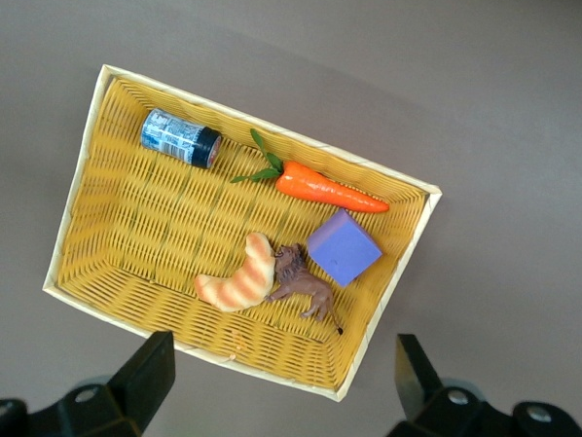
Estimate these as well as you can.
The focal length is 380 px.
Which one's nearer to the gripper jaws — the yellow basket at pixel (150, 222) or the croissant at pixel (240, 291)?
The croissant
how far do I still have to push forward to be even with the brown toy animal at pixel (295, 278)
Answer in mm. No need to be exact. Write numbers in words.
Three hundred five millimetres
